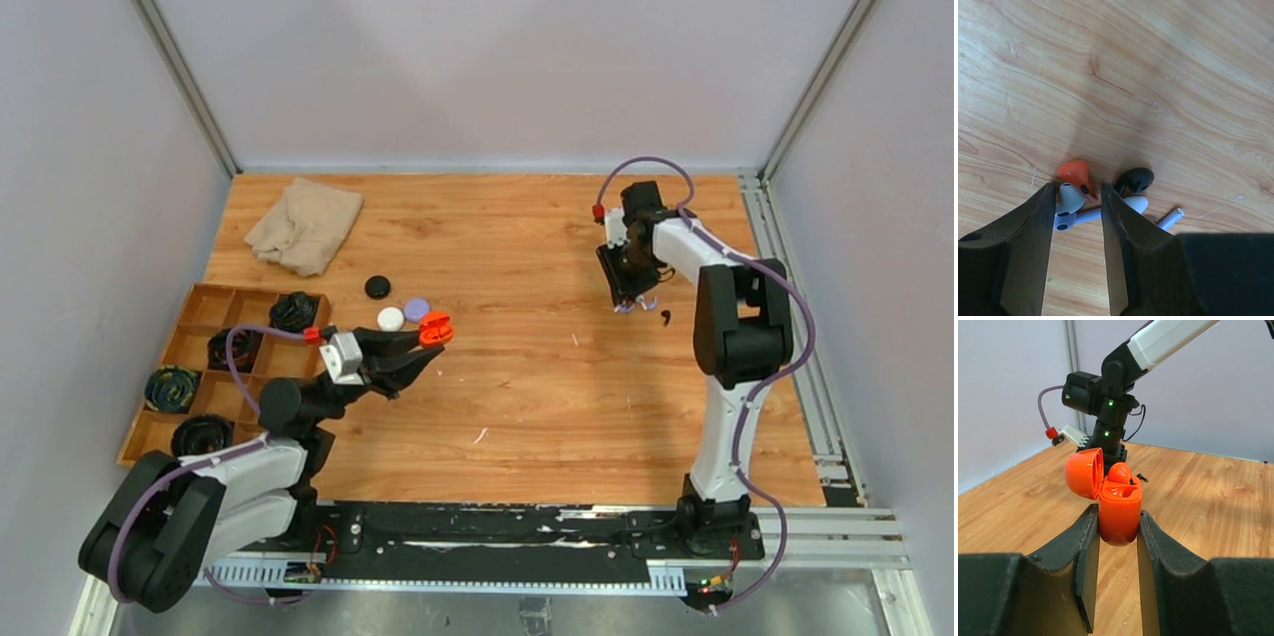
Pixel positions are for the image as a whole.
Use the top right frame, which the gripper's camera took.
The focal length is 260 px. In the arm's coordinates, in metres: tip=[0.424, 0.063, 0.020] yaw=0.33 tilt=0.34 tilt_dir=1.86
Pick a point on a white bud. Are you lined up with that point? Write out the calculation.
White bud: pixel (1068, 198)
Where the gripper would land: (1077, 190)
Offset right in the image: about -0.005 m
Offset up in the image: about -0.002 m
Image right, in the arm's axes = (cos(yaw), sin(yaw)) = (cos(0.33), sin(0.33)) = (0.946, 0.324)
Image up, in the arm's axes = (-sin(yaw), cos(yaw)) = (-0.324, 0.946)
Move = offset right * image right + offset up * image up = -0.005 * (0.946, 0.324) + (-0.002) * (-0.324, 0.946) = (-0.004, -0.004) m
New position = tip + move = (0.424, 0.063) + (-0.004, -0.004) = (0.420, 0.059) m
Distance to move = sqrt((-0.004)^2 + (-0.004)^2) = 0.006 m
Lined up (within 0.02 m)? 0.006 < 0.02, so yes
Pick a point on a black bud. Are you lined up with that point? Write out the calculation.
Black bud: pixel (1136, 179)
Where the gripper would land: (1077, 190)
Offset right in the image: about 0.033 m
Offset up in the image: about 0.009 m
Image right, in the arm's axes = (cos(yaw), sin(yaw)) = (cos(0.33), sin(0.33)) = (0.946, 0.324)
Image up, in the arm's axes = (-sin(yaw), cos(yaw)) = (-0.324, 0.946)
Move = offset right * image right + offset up * image up = 0.033 * (0.946, 0.324) + 0.009 * (-0.324, 0.946) = (0.028, 0.019) m
New position = tip + move = (0.424, 0.063) + (0.028, 0.019) = (0.452, 0.082) m
Distance to move = sqrt(0.028^2 + 0.019^2) = 0.034 m
Lined up (within 0.02 m)? 0.034 >= 0.02, so no
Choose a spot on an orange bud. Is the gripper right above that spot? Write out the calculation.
Orange bud: pixel (1076, 174)
Where the gripper would land: (1077, 190)
Offset right in the image: about -0.001 m
Offset up in the image: about 0.013 m
Image right, in the arm's axes = (cos(yaw), sin(yaw)) = (cos(0.33), sin(0.33)) = (0.946, 0.324)
Image up, in the arm's axes = (-sin(yaw), cos(yaw)) = (-0.324, 0.946)
Move = offset right * image right + offset up * image up = -0.001 * (0.946, 0.324) + 0.013 * (-0.324, 0.946) = (-0.005, 0.012) m
New position = tip + move = (0.424, 0.063) + (-0.005, 0.012) = (0.419, 0.075) m
Distance to move = sqrt((-0.005)^2 + 0.012^2) = 0.013 m
Lined up (within 0.02 m)? 0.013 < 0.02, so yes
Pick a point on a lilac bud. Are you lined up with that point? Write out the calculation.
Lilac bud: pixel (1059, 219)
Where the gripper would land: (1077, 190)
Offset right in the image: about -0.012 m
Offset up in the image: about -0.019 m
Image right, in the arm's axes = (cos(yaw), sin(yaw)) = (cos(0.33), sin(0.33)) = (0.946, 0.324)
Image up, in the arm's axes = (-sin(yaw), cos(yaw)) = (-0.324, 0.946)
Move = offset right * image right + offset up * image up = -0.012 * (0.946, 0.324) + (-0.019) * (-0.324, 0.946) = (-0.005, -0.022) m
New position = tip + move = (0.424, 0.063) + (-0.005, -0.022) = (0.419, 0.041) m
Distance to move = sqrt((-0.005)^2 + (-0.022)^2) = 0.023 m
Lined up (within 0.02 m)? 0.023 >= 0.02, so no
